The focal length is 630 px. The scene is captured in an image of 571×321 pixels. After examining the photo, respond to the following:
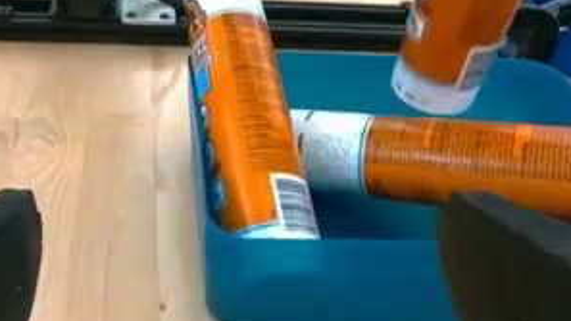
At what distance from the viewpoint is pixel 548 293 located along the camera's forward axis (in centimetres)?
8.5

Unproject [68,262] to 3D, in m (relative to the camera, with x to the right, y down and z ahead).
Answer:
(-0.115, 0.054, 0.320)

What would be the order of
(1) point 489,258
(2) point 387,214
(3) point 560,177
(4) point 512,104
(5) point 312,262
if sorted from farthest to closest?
1. (4) point 512,104
2. (2) point 387,214
3. (3) point 560,177
4. (5) point 312,262
5. (1) point 489,258

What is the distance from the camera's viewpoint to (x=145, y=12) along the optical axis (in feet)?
1.784

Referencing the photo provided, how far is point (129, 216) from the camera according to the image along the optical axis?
356 millimetres

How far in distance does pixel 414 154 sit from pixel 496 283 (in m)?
0.238

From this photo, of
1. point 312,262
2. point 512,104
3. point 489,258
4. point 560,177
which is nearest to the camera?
point 489,258

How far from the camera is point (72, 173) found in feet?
1.240

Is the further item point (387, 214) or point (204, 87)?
point (387, 214)

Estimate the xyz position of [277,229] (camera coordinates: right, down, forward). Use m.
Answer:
(-0.005, 0.030, 0.284)

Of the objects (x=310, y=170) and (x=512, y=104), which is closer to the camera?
(x=310, y=170)

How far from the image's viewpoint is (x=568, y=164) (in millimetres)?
321

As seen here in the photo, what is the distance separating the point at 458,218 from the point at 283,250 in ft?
0.565

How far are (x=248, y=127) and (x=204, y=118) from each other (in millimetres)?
32

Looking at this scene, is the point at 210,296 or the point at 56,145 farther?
the point at 56,145

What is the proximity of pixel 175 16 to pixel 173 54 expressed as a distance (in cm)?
4.7

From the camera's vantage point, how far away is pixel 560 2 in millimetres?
2698

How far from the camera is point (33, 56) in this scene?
19.39 inches

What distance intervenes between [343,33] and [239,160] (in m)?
0.304

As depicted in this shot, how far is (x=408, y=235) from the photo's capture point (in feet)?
1.259

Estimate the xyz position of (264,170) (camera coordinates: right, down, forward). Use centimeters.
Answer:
(-1.1, 0.4, 29.9)

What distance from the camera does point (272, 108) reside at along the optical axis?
1.064 feet

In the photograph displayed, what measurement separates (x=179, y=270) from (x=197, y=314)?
31 millimetres
